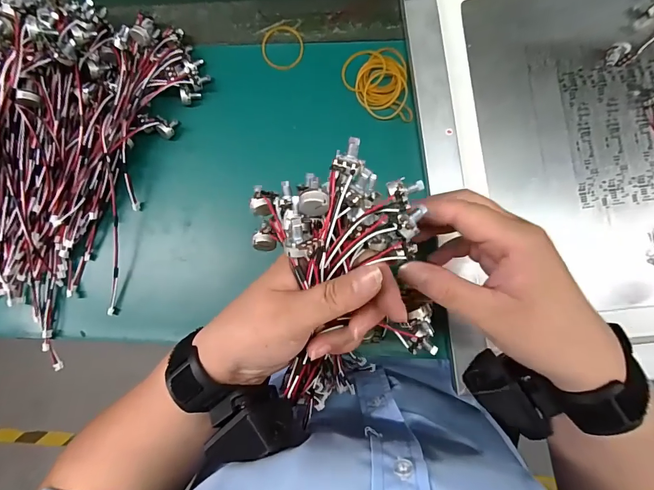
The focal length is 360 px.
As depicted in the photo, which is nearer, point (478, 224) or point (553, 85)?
point (478, 224)

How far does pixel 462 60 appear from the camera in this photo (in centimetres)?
33.3

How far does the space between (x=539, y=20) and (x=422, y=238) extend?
0.260 m

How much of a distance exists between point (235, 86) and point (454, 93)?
0.214 m

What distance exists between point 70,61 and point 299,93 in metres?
0.196

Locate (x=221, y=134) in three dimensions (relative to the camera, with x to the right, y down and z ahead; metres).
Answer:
(-0.108, -0.113, 0.366)

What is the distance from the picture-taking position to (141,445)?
268 millimetres

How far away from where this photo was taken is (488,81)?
33.6cm

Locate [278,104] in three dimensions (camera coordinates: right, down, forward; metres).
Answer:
(-0.049, -0.142, 0.362)

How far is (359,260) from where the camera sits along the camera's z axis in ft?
0.685

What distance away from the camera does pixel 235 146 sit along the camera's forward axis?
0.366m

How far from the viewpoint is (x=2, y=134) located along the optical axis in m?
0.307

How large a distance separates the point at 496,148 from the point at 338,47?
18.2 cm

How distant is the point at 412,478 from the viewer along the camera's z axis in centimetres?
19.2

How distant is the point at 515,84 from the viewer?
0.334m

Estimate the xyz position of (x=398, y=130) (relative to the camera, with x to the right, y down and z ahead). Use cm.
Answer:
(6.9, -11.1, 34.5)

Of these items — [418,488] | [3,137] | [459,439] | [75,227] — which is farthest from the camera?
[75,227]

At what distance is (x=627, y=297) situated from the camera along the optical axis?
31.6 centimetres

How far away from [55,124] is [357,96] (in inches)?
10.75

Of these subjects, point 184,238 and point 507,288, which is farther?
point 184,238

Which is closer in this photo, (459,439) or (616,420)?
(616,420)

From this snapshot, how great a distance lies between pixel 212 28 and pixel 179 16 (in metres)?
0.037

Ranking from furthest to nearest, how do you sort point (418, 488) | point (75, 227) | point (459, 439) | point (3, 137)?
point (75, 227) > point (3, 137) > point (459, 439) > point (418, 488)
